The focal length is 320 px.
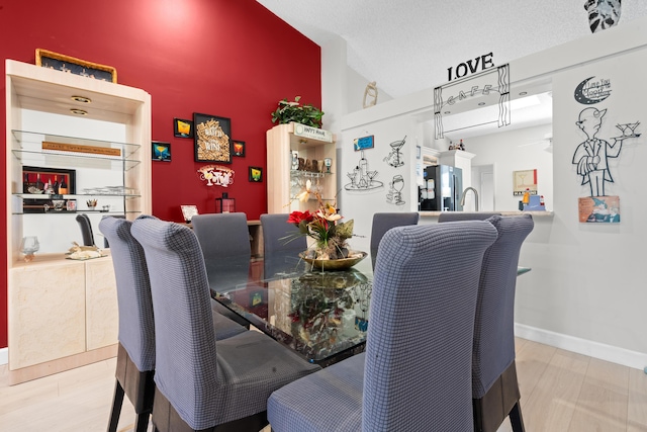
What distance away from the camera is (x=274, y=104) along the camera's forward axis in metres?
3.99

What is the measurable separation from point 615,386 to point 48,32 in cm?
462

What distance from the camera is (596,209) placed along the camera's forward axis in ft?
7.52

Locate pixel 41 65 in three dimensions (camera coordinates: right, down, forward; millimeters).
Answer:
(-2019, -1080, 2309)

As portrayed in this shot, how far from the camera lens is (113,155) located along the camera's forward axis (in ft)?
8.65

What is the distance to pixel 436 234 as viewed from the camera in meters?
0.57

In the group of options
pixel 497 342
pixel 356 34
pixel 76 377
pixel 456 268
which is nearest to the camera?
pixel 456 268

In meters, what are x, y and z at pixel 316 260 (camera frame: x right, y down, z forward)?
(-0.03, 0.24, 1.70)

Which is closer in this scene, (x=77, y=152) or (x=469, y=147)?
(x=77, y=152)

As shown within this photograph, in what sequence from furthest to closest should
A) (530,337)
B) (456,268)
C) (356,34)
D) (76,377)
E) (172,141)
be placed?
(356,34), (172,141), (530,337), (76,377), (456,268)

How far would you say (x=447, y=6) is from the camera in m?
3.31

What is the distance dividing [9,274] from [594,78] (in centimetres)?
414

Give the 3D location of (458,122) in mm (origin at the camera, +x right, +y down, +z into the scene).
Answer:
(2462, -1697, 5875)

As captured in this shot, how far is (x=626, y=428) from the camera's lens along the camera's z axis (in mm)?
1574

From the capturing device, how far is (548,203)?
6695 mm

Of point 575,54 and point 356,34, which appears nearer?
point 575,54

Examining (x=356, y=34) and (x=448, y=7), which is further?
(x=356, y=34)

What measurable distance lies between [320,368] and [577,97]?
2.67 m

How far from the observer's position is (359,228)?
4109mm

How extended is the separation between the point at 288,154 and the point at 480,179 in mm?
5107

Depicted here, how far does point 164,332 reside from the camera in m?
0.94

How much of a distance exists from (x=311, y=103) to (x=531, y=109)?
11.9 feet

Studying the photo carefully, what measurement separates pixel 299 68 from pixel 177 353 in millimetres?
4137
